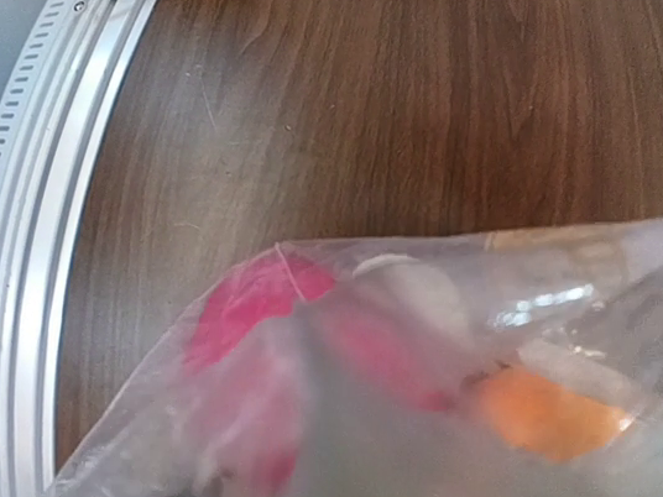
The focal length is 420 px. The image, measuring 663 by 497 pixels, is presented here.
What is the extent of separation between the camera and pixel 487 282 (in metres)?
0.222

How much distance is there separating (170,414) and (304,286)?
111 millimetres

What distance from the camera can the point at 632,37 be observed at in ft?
0.818

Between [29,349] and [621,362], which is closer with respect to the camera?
[621,362]

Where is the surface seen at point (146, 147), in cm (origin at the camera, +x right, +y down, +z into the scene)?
(-12.2, -6.6, 25.2)

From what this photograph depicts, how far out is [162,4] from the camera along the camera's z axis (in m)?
0.272

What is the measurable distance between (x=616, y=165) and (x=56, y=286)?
0.387 metres

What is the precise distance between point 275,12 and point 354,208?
15.5 centimetres

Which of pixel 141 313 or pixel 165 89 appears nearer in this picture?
pixel 141 313

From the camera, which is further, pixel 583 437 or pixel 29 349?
pixel 29 349

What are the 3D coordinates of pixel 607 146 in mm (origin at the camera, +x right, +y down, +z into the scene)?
(187, -71, 237)

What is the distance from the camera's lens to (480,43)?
252 millimetres

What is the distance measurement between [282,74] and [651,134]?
0.267 metres

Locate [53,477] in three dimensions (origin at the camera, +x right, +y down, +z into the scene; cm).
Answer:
(-19.9, 16.0, 22.2)

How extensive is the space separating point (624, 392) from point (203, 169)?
29.9 centimetres

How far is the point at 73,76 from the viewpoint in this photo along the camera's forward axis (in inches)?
10.42

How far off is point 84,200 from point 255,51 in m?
0.152

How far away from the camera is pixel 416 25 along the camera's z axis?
25.6cm

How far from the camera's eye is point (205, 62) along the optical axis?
0.260 m

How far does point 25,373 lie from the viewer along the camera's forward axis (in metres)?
0.233

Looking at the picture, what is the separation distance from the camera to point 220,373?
8.72 inches
